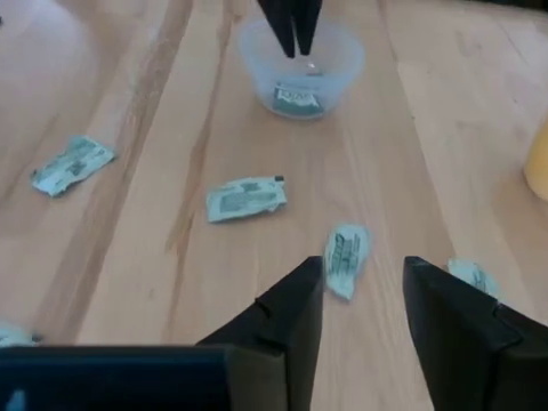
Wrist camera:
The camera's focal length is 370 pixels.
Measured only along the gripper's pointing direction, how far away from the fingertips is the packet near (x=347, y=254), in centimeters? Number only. 12.9
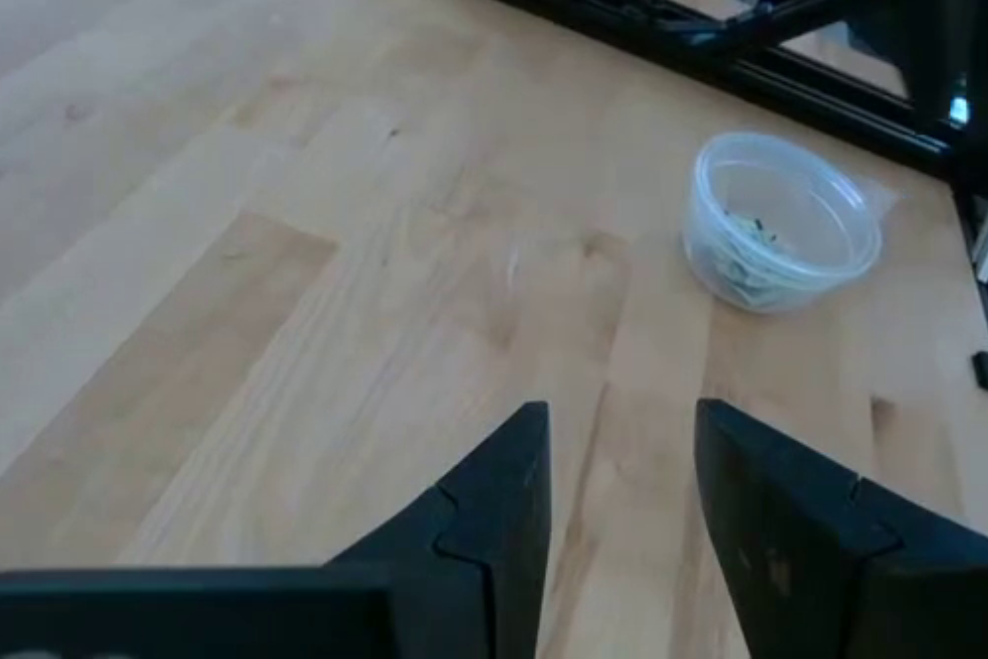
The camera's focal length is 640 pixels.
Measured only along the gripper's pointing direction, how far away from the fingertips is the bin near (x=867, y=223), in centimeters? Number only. 23.6
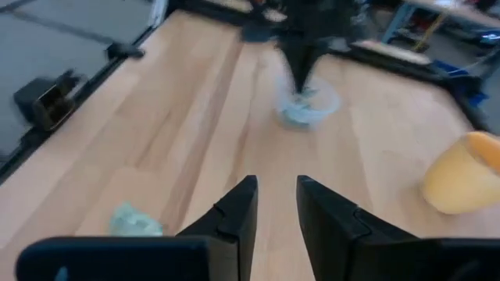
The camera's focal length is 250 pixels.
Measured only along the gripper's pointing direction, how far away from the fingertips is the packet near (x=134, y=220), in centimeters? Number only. 11.4
